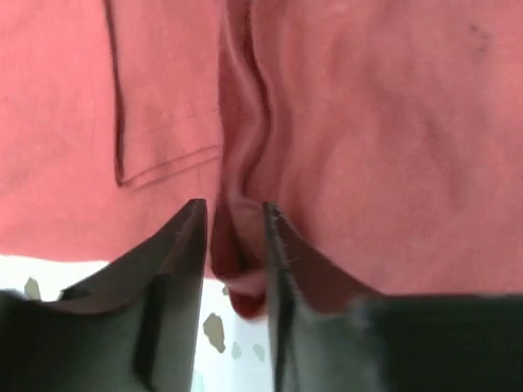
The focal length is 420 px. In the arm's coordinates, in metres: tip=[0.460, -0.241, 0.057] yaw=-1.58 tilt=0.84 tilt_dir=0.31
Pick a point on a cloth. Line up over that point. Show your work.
Cloth: at (64, 107)
Spot straight below the gripper: (262, 192)
Error right in the picture ≈ -0.108 m
Error up in the picture ≈ 0.036 m
Picture right, in the arm's axes = (cos(yaw), sin(yaw)) = (cos(-1.58), sin(-1.58)) = (-0.009, -1.000)
Picture up, in the arm's axes = (-sin(yaw), cos(yaw)) = (1.000, -0.009)
Move = error right × picture right + error up × picture up = -0.108 × (-0.009, -1.000) + 0.036 × (1.000, -0.009) = (0.037, 0.108) m
New position = tip + move = (0.460, -0.241) + (0.037, 0.108) = (0.497, -0.133) m
Length of the move = √(0.037² + 0.108²) = 0.114 m
Lined up before moving (within 0.02 m)? 0.114 ≥ 0.02, so no
